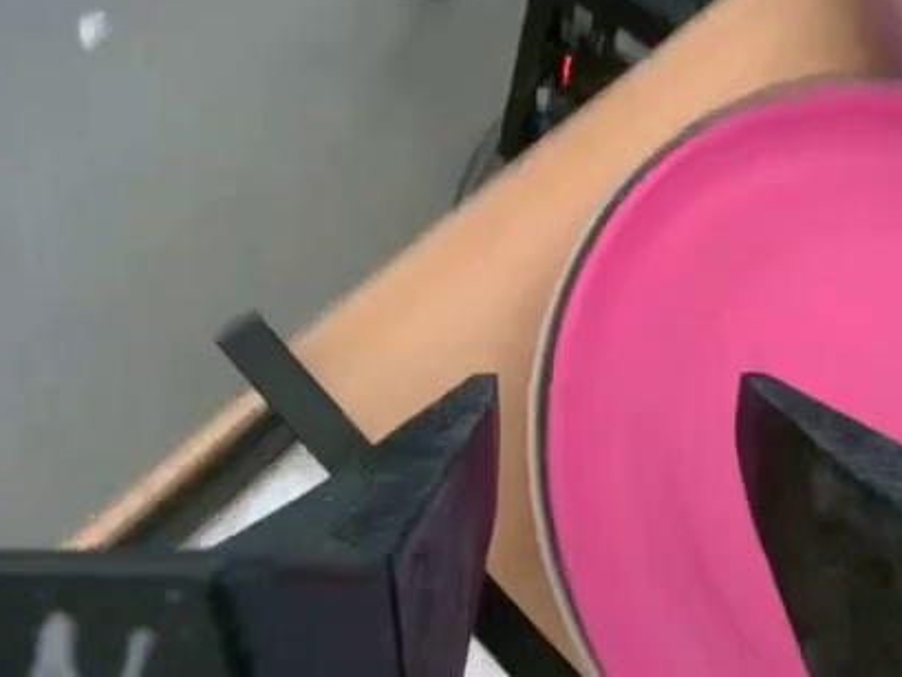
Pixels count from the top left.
<question>Which way to the hot pink plate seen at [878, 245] from the tool tip, left or right? Reply in plain English.</question>
<answer>The answer is right.</answer>
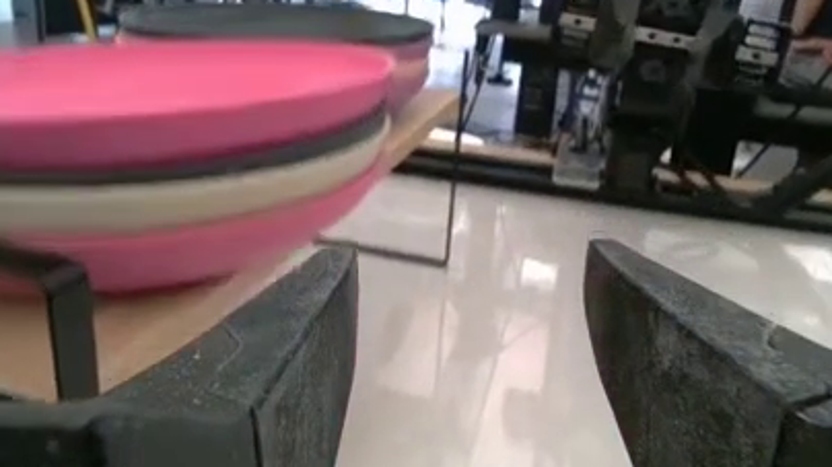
<question>Which way to the hot pink plate seen at [93, 128] from the tool tip, left or right? Reply in plain English.</question>
<answer>The answer is left.</answer>
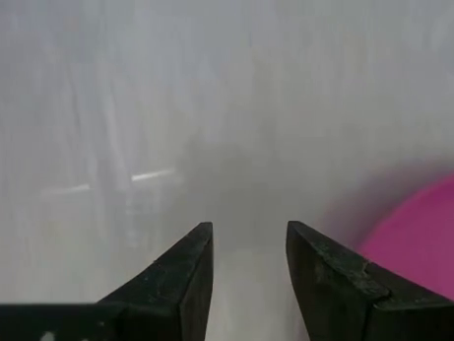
<question>Which way to the hot pink plate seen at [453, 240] from the tool tip, left or right? Reply in plain English.</question>
<answer>The answer is right.</answer>
